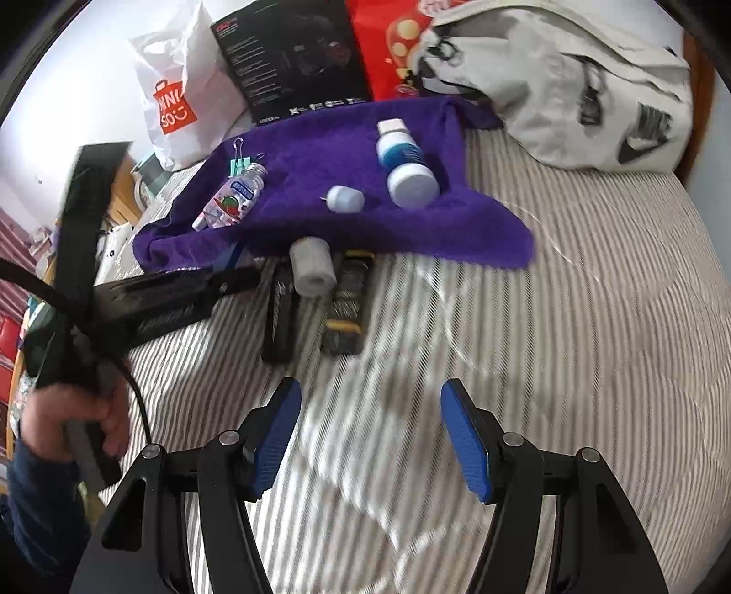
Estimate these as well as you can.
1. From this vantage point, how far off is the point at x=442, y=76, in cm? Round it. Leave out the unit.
21
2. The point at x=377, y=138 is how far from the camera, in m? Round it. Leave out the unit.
0.28
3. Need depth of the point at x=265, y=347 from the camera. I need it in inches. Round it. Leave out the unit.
7
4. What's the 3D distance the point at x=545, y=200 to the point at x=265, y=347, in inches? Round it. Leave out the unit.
10
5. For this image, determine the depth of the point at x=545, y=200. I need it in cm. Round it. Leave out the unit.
20
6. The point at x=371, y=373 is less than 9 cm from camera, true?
no
